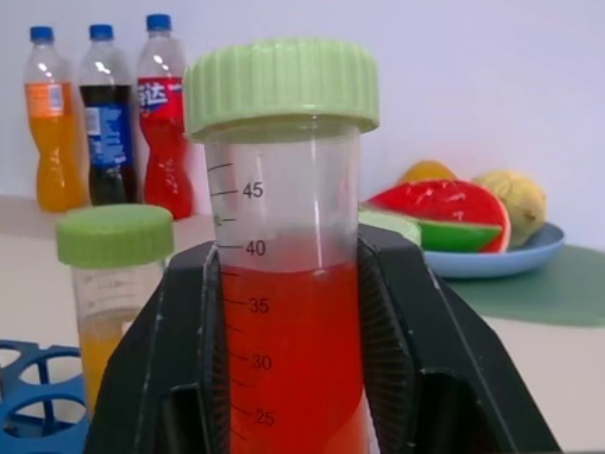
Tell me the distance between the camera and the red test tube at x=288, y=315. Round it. 9 cm.
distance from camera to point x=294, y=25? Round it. 65 cm.
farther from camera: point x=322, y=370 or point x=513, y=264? Point x=513, y=264.
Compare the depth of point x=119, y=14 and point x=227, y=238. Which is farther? Point x=119, y=14.
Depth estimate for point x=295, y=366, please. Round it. 9 cm.
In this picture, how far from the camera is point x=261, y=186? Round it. 8 cm.
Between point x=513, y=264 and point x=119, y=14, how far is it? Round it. 56 cm.
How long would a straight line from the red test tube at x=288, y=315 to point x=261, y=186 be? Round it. 2 cm.
